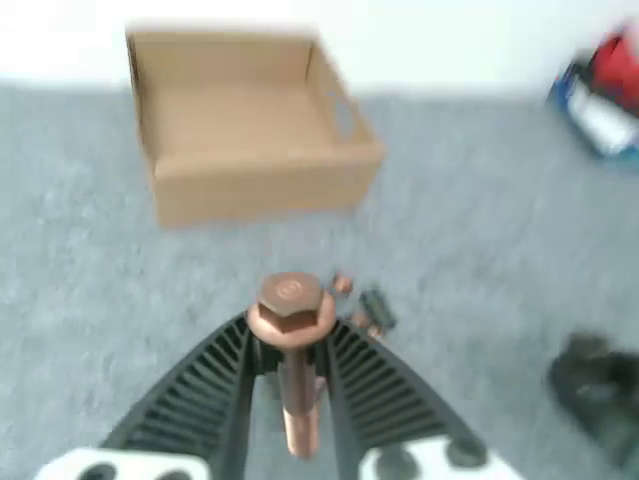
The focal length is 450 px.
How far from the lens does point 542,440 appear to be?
33.3 centimetres

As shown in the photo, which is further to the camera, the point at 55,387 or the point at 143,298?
the point at 143,298

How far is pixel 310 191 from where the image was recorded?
0.383 m

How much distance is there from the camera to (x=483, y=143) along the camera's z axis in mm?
554

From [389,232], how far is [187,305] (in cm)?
19.7

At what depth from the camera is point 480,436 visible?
32.4cm

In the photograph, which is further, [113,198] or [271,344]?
[113,198]

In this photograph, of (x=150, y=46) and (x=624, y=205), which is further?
(x=624, y=205)

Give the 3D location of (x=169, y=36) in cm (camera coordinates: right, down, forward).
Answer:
(-14.2, -19.4, 43.1)

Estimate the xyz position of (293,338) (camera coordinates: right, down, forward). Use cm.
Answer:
(-0.6, 2.5, 11.3)

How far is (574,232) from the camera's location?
488mm

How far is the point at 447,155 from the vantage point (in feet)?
1.708

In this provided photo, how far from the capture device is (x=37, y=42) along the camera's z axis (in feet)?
1.392

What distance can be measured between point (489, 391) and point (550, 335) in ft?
0.299

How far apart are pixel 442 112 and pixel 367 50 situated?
0.409ft

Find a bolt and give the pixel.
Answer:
[291, 401]

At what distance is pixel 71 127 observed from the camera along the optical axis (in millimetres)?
419

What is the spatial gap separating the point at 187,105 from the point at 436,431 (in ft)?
1.486
